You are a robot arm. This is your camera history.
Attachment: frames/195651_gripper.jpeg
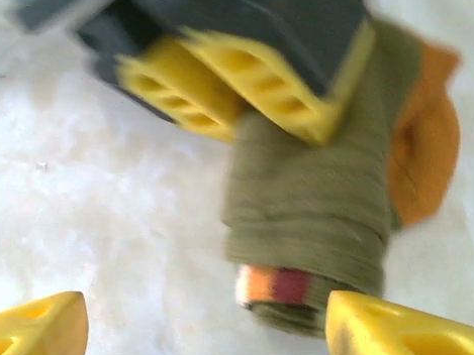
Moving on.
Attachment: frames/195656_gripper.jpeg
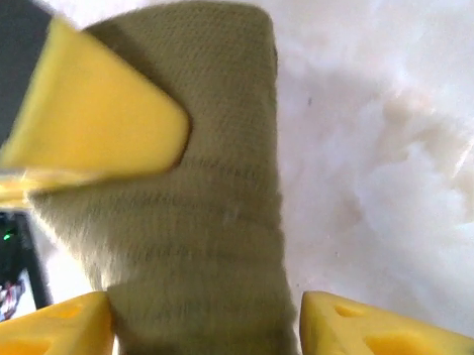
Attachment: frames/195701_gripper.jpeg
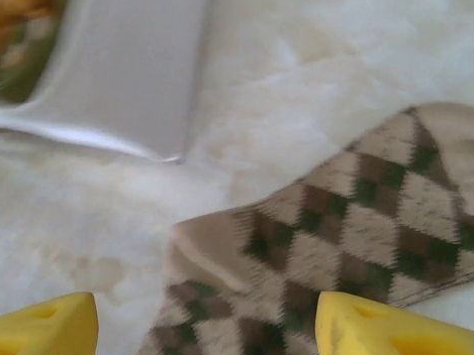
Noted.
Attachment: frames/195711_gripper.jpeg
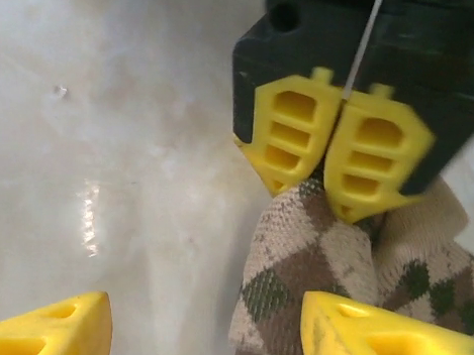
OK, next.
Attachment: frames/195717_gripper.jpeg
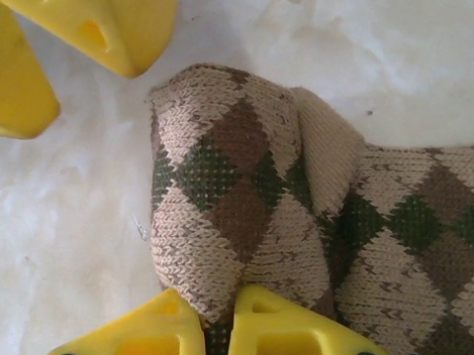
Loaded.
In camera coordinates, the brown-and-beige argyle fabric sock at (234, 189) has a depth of 0.087 m.
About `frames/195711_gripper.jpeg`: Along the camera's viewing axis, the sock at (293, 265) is 0.112 m out.
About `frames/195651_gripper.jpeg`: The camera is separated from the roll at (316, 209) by 0.122 m.
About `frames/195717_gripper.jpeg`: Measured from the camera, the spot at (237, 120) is 0.090 m away.
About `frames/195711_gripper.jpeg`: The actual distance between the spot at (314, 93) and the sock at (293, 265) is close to 0.050 m.
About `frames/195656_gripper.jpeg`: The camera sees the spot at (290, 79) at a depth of 0.176 m.
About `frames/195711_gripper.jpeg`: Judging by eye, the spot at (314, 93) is 0.086 m from the camera.
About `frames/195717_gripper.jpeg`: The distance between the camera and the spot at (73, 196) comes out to 0.144 m.
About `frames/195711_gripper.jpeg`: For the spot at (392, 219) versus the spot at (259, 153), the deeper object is the spot at (392, 219).
